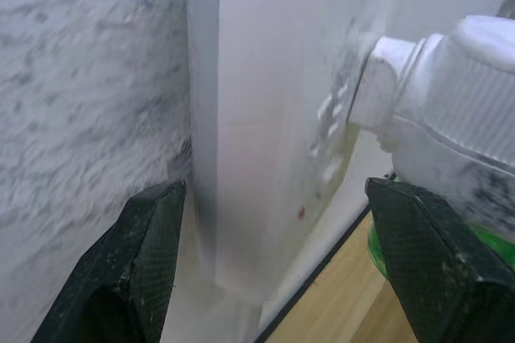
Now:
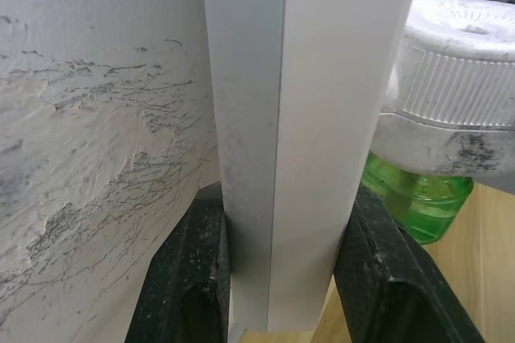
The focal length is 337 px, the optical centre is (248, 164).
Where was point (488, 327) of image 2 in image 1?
out of view
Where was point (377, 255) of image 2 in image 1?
on the gripper
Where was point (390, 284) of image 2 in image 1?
on the gripper
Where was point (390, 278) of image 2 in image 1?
on the gripper
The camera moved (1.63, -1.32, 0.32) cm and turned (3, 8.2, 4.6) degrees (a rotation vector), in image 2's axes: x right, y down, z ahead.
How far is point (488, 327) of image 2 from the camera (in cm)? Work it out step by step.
In image 1: out of view, so can't triangulate
Depth by eye ≈ 31.4 cm
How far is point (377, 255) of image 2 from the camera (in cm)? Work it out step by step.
In image 1: it moves with the camera, so can't triangulate
Depth by eye ≈ 6.0 cm
